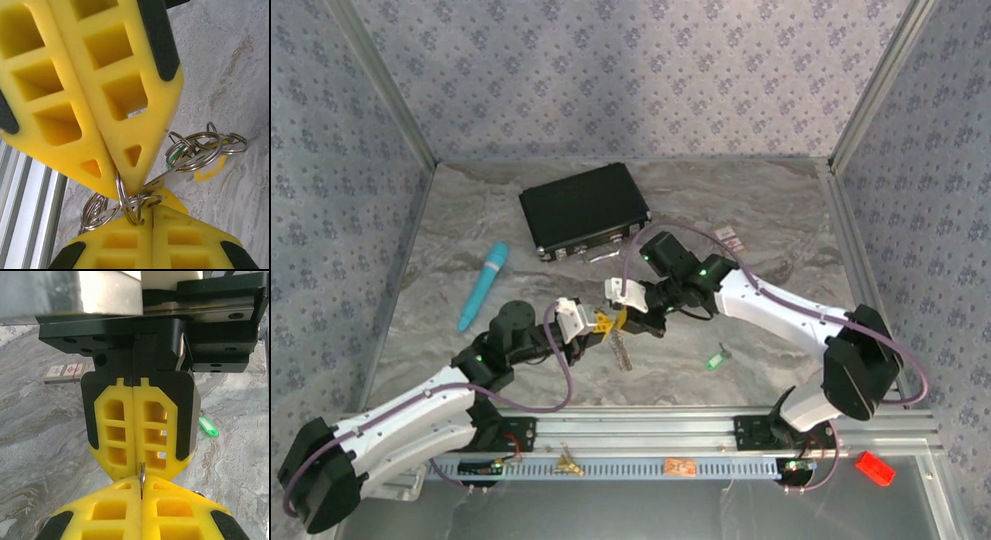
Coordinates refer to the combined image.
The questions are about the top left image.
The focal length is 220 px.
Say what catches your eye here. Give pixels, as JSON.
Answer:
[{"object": "keyring", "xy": [132, 201]}, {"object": "yellow key", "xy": [213, 168]}]

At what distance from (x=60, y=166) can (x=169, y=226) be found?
4.0 centimetres

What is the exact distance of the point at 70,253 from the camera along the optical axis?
0.06 meters

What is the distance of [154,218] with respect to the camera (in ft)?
0.26

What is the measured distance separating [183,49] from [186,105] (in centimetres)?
8.5

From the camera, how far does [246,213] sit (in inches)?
8.47

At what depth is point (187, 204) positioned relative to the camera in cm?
22.9

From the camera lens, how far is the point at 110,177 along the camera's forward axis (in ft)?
0.21

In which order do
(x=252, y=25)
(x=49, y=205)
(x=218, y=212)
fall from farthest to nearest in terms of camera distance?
(x=252, y=25) → (x=49, y=205) → (x=218, y=212)

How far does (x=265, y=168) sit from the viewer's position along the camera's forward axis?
0.740 ft

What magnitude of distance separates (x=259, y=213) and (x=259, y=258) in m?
0.04

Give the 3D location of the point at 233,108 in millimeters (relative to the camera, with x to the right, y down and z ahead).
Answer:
(120, -31, 255)

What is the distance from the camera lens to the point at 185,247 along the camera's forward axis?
2.36 inches

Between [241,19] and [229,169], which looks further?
[241,19]

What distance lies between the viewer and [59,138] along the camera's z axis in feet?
0.21

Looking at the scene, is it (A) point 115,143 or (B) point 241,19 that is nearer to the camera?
(A) point 115,143

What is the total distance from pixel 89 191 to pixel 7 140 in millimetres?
202

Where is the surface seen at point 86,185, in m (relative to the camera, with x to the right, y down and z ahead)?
(-0.014, 0.015, 0.064)
